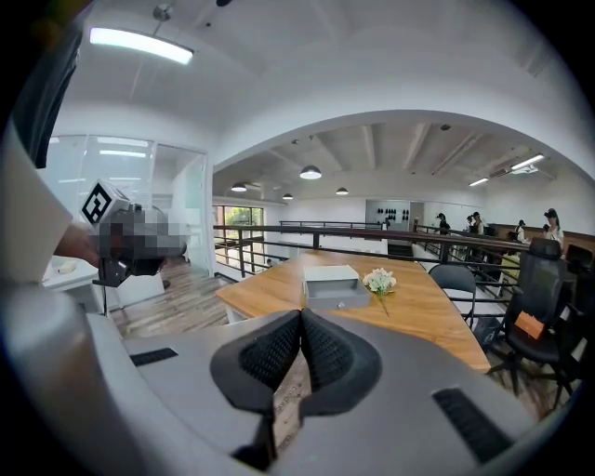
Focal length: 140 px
(1) Can you tell how far point (198,292) is from the camera, in m? Reply in plain English.
Solution: It's 1.91 meters away.
(2) Let me check the distance from point (332,259) to point (293,296). Measure in m. Reply in plain English.
Solution: approx 0.60 meters
(3) Depth estimate for point (293,296), please. Measure in m. Reply in plain English.
Solution: Looks like 0.60 meters.
(4) Need to know the nearer one: point (304,215) or point (343,230). Reply in plain English.
Solution: Point (343,230) is in front.
(5) depth from camera for point (303,288)
Measure in m. Reply in plain English.
Solution: The depth is 0.67 meters.
(6) Q: distance between point (178,298) and point (343,230), in m? Reply in plain English.
Solution: 2.51 meters or so.
